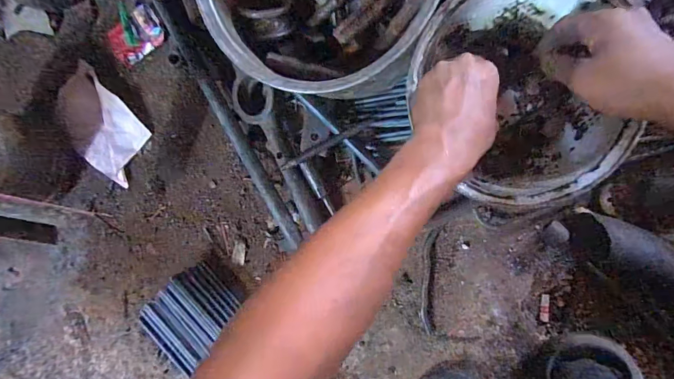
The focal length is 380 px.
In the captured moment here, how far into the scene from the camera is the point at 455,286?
47.0 centimetres

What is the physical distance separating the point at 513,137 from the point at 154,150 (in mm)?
499

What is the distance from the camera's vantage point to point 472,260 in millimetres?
466

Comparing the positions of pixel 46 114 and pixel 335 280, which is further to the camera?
pixel 46 114

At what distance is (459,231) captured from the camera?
46.9cm

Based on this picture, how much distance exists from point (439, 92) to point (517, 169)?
0.171 meters

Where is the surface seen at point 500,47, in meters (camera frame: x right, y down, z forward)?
(0.182, -0.157, 0.413)

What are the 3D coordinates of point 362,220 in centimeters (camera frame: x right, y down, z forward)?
(1.7, 2.1, 24.4)

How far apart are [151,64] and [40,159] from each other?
0.668 feet

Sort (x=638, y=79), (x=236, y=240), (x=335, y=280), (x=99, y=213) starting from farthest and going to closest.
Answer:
1. (x=99, y=213)
2. (x=236, y=240)
3. (x=638, y=79)
4. (x=335, y=280)

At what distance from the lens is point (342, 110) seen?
1.609ft

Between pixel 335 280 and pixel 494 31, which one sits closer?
pixel 335 280

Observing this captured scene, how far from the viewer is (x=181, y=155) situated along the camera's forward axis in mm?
581

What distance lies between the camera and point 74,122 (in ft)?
1.986

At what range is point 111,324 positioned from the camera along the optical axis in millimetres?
603

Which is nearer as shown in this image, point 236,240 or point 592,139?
point 592,139

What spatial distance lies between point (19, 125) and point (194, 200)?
9.55 inches

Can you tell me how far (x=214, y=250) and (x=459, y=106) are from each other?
1.325 ft

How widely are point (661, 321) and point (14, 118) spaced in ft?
2.811

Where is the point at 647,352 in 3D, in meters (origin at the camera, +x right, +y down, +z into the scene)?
(0.371, 0.195, 0.412)

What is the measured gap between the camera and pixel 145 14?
0.570m

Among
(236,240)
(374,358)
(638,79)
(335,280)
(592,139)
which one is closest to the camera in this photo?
(335,280)

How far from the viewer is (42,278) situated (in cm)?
63.2
